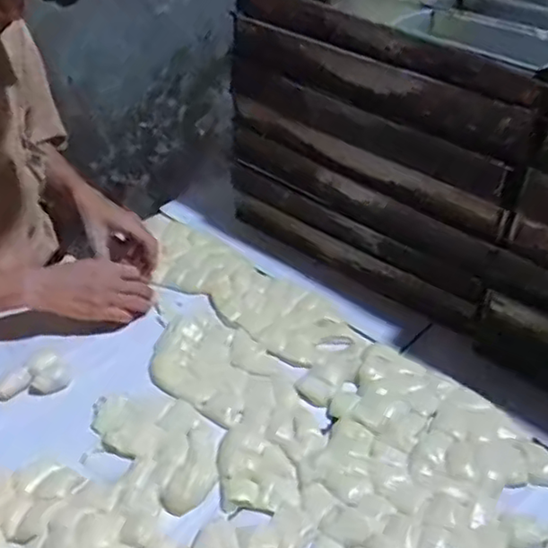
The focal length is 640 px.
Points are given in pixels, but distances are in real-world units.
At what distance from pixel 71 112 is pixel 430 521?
1.177 metres

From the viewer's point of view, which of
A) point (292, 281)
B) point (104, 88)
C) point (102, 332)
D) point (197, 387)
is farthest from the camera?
point (104, 88)

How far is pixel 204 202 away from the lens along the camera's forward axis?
67.22 inches

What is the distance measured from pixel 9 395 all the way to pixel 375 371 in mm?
452

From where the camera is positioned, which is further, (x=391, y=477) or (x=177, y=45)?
(x=177, y=45)

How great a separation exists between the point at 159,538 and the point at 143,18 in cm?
113.7

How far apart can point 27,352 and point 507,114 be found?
25.35 inches

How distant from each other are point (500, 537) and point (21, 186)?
787mm

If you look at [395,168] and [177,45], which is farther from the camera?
[177,45]

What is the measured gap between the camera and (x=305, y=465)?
0.695 m

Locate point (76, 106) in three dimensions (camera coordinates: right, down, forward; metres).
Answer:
(-0.444, -0.378, 1.433)

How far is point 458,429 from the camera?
2.462ft

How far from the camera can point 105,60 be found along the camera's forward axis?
1416mm

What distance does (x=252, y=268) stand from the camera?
980 mm

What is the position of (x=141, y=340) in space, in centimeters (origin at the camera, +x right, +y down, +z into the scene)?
(-18.4, 9.1, 89.3)

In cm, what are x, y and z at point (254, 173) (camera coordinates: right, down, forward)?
(-3.2, -16.2, 102.9)

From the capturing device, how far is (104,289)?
0.862 metres

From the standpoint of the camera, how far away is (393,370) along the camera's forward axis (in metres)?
0.816

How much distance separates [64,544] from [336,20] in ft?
2.165

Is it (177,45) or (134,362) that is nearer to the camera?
(134,362)

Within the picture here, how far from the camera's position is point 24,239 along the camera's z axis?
1.001 meters

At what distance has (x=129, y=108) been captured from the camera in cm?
151.6

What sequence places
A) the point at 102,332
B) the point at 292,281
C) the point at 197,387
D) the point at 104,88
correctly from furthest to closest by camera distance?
the point at 104,88 → the point at 292,281 → the point at 102,332 → the point at 197,387
